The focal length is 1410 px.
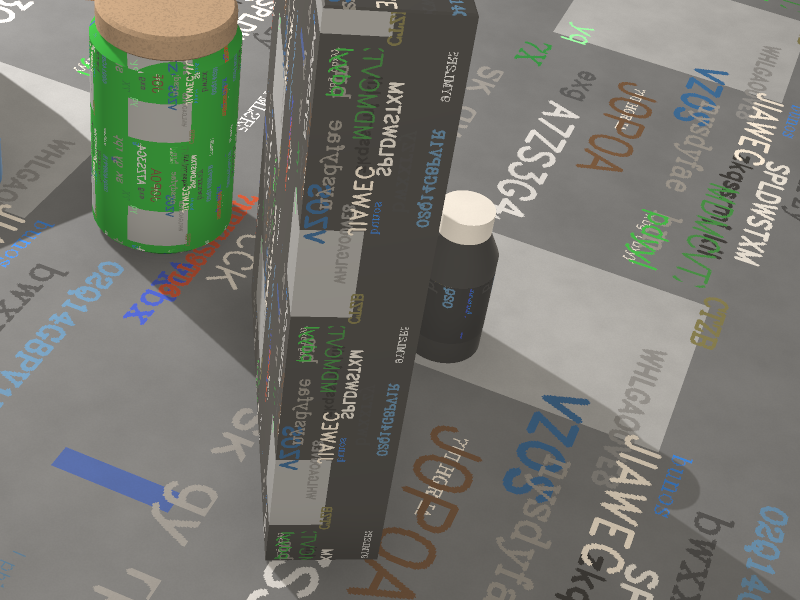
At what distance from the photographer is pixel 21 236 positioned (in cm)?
82.0

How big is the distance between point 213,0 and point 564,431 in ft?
0.980

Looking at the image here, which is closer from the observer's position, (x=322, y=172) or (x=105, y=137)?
(x=322, y=172)

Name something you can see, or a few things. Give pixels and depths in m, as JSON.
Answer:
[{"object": "jar", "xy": [164, 120], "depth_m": 0.755}, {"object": "box", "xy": [347, 253], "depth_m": 0.546}]

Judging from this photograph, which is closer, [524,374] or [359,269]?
[359,269]

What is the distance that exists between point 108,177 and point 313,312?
0.272 m

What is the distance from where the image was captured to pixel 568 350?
0.807m

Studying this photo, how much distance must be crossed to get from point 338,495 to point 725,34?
0.619 metres

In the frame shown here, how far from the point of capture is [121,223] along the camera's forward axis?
2.648 ft

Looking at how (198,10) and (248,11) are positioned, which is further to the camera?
(248,11)

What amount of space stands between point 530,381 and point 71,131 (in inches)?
13.47

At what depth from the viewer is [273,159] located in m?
0.668

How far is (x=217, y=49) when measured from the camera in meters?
0.746

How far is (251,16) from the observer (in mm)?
1035

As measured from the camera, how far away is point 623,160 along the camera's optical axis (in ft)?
3.142

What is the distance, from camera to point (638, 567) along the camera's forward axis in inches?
27.36

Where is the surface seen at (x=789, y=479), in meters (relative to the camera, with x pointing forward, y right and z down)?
(0.753, 0.208, 0.096)

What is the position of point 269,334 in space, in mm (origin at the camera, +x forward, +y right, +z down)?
(671, -62, 16)
